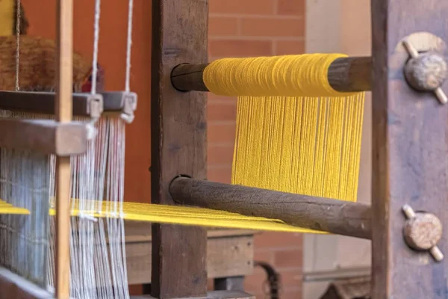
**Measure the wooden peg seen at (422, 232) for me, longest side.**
0.15 m

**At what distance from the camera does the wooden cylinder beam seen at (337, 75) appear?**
3.03 m

